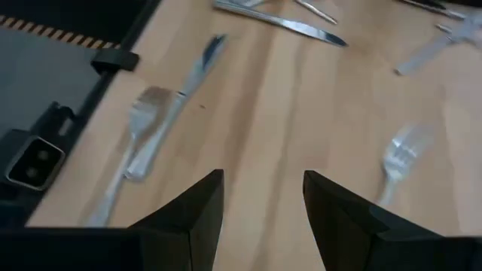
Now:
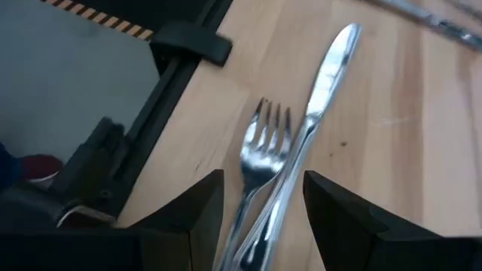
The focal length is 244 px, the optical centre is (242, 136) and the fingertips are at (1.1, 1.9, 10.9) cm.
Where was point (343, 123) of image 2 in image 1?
[204, 95]
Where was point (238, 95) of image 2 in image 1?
[141, 86]
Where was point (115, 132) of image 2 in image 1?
[63, 111]
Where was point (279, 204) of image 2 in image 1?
[152, 142]
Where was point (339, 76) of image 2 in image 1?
[207, 67]
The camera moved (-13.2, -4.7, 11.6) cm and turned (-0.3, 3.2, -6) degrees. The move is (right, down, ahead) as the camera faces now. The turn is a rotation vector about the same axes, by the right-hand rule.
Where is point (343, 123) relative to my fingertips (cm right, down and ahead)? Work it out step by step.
In image 1: (204, 95)
Lens distortion: small
Without the rotation = (204, 95) rotated by (0.3, -3.2, 6) degrees = (195, 89)
Disparity in x = 195 - 343 = -148 px
Pixels from centre = 195 - 242 = -47 px
Depth = (focal length * move right - pixels from centre * move ahead) / disparity = (244 * (-13.2) - (-47) * 11.6) / (-148) = (-3220.8 - (-545.2)) / (-148) = -2675.6 / (-148) = 18.1 cm
Right of the camera = (x - centre x) * depth / focal length = (343 - 242) * 18.1 / 244 = 7.5 cm
Down from the camera = (y - centre y) * depth / focal length = (123 - 136) * 18.1 / 244 = -1.0 cm
Offset = (right, down, depth) - fingertips = (7.5, -1.0, 18.1) - (1.1, 1.9, 10.9) = (6.4, -2.9, 7.2) cm
Is that point where the fingertips would close? no
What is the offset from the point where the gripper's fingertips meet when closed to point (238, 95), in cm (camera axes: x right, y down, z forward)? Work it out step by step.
In image 1: (141, 86)
Lens distortion: small
Without the rotation = (141, 86) rotated by (0.3, -3.2, 6) degrees = (131, 72)
Disparity in x = 131 - 238 = -107 px
Pixels from centre = 131 - 242 = -111 px
Depth = (focal length * move right - pixels from centre * move ahead) / disparity = (244 * (-13.2) - (-111) * 11.6) / (-107) = (-3220.8 - (-1287.6)) / (-107) = -1933.2 / (-107) = 18.1 cm
Right of the camera = (x - centre x) * depth / focal length = (238 - 242) * 18.1 / 244 = -0.3 cm
Down from the camera = (y - centre y) * depth / focal length = (95 - 136) * 18.1 / 244 = -3.0 cm
Offset = (right, down, depth) - fingertips = (-0.3, -3.0, 18.1) - (1.1, 1.9, 10.9) = (-1.4, -4.9, 7.2) cm
Is that point where the fingertips would close? no
